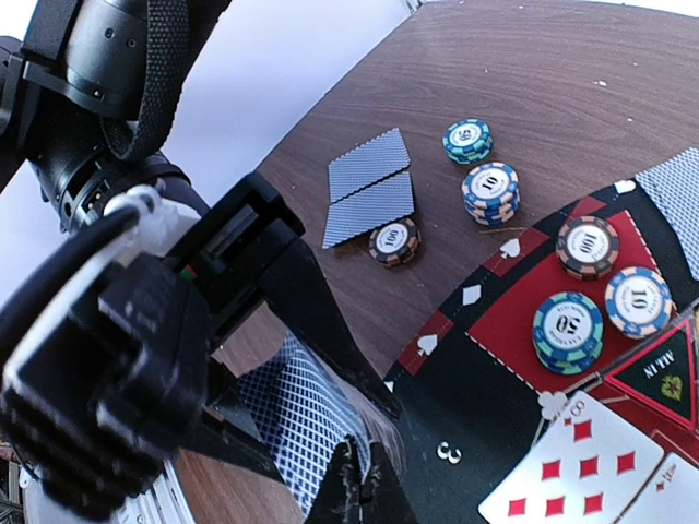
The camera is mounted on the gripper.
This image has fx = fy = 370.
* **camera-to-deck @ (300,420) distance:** 4.9 inches
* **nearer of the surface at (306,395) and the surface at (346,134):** the surface at (306,395)
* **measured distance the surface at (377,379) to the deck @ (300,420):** 1.3 inches
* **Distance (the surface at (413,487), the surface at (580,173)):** 9.4 inches
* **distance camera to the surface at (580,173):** 9.0 inches
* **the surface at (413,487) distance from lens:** 7.3 inches
